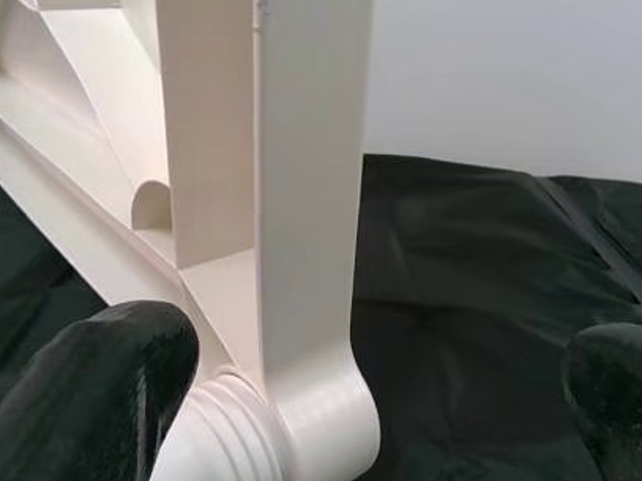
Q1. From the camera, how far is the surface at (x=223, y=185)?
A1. The depth is 207 millimeters.

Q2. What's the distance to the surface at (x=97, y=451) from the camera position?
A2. The depth is 64 millimeters.

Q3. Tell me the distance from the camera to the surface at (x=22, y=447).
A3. 58 millimeters or so.

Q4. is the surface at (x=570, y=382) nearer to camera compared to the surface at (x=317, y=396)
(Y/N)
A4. Y

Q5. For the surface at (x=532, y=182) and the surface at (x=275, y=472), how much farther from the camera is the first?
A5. 363 millimeters, approximately.

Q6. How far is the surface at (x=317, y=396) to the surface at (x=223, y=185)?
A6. approx 73 millimeters

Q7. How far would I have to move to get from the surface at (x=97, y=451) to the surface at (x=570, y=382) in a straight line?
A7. Just about 72 millimeters.

